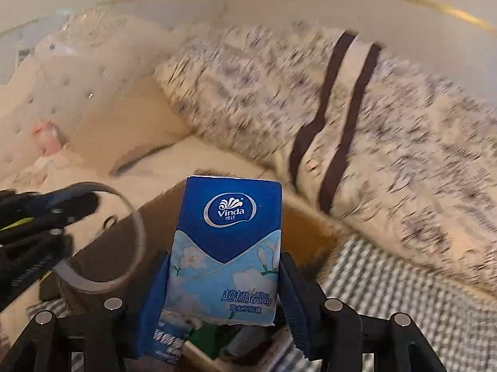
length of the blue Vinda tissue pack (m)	0.065
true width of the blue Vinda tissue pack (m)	0.045
